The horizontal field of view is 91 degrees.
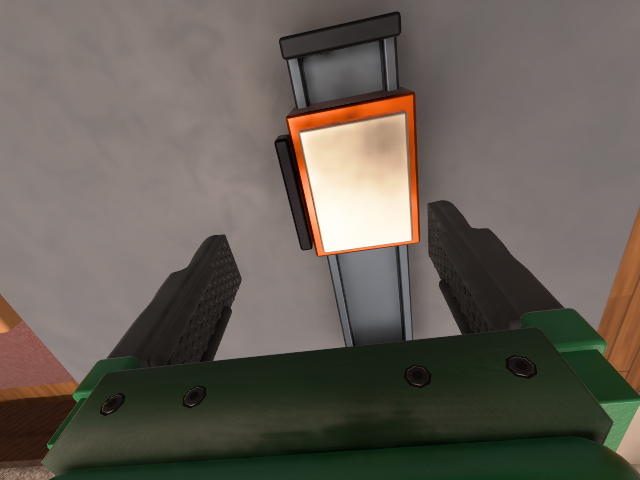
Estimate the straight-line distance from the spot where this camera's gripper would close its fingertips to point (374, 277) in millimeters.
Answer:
117

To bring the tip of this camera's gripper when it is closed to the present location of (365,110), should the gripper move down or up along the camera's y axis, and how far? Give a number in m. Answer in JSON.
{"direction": "up", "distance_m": 0.069}

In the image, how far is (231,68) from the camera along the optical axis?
197 mm

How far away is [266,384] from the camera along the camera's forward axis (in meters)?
0.062

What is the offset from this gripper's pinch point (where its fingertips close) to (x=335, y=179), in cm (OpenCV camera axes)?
(0.5, -3.5, 2.0)

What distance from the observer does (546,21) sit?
18.0 centimetres

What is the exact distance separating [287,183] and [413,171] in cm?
7.1

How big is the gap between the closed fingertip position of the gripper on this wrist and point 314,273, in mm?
123

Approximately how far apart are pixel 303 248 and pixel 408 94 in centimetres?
10.4

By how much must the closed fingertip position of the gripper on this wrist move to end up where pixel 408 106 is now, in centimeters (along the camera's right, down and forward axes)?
(4.2, -7.0, 0.8)

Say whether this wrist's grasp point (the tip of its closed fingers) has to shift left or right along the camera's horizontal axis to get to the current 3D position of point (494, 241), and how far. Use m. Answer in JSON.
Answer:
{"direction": "right", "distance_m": 0.055}

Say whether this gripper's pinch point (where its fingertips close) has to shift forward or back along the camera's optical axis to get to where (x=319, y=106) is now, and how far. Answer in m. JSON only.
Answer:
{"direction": "forward", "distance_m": 0.021}

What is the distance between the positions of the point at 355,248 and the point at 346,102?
3.29 inches

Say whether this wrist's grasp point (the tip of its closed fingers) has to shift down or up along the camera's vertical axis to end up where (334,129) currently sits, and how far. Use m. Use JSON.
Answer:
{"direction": "up", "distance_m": 0.058}

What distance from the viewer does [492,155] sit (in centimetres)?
21.9

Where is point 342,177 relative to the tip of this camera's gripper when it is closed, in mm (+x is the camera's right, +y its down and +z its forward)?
(9, -36, 19)

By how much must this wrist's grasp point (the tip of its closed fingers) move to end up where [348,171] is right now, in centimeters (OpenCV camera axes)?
(1.2, -3.9, 1.7)

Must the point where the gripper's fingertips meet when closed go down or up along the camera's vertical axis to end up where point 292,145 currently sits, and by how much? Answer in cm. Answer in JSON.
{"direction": "up", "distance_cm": 5.4}

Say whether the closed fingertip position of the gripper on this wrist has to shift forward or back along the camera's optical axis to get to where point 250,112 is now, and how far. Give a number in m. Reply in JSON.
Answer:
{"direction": "forward", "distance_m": 0.056}

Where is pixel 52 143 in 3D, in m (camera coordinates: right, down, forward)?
(-0.190, -0.069, 0.224)
